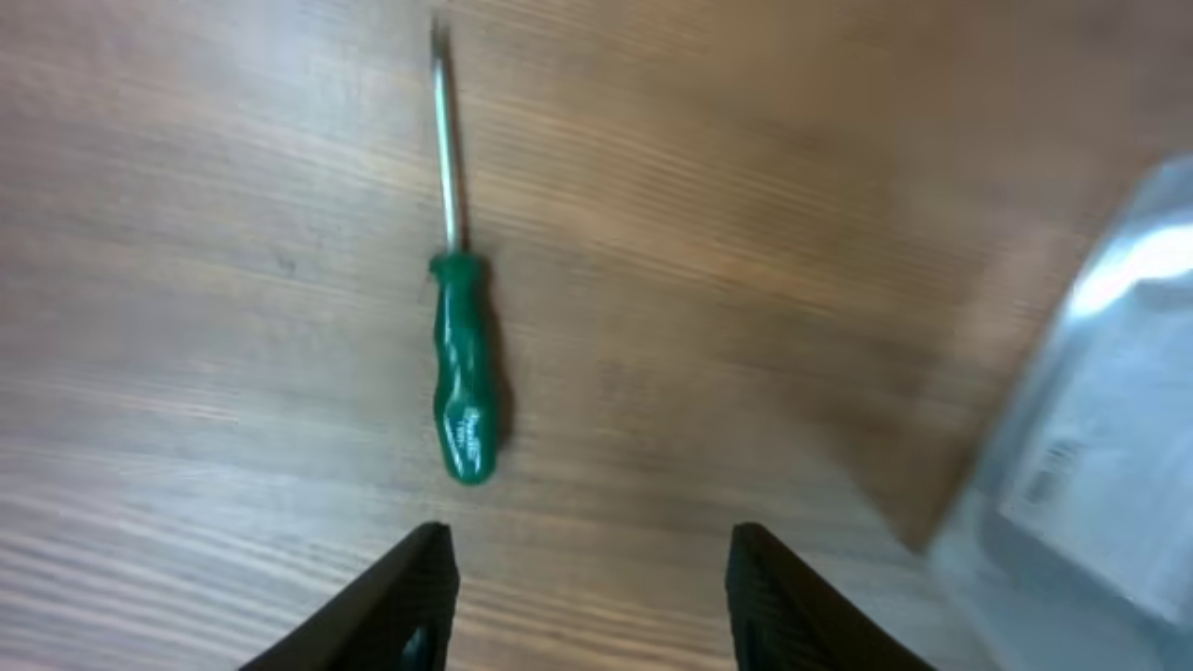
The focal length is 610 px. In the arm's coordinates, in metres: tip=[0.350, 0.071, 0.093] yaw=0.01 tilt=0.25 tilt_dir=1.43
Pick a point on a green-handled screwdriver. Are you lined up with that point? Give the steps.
Green-handled screwdriver: at (466, 392)
Where the gripper would land: (582, 374)
Gap right in the image ≈ -0.034 m
Gap up in the image ≈ -0.001 m
Image right, in the arm's axes = (cos(yaw), sin(yaw)) = (cos(0.01), sin(0.01)) = (1.000, 0.010)
Image up, in the arm's axes = (-sin(yaw), cos(yaw)) = (-0.010, 1.000)
Move = gap right × image right + gap up × image up = -0.034 × (1.000, 0.010) + (-0.001) × (-0.010, 1.000) = (-0.034, -0.001) m
New position = tip + move = (0.350, 0.071) + (-0.034, -0.001) = (0.316, 0.070) m
Length of the move = √((-0.034)² + (-0.001)²) = 0.034 m
Lined up (within 0.02 m)? 0.034 ≥ 0.02, so no
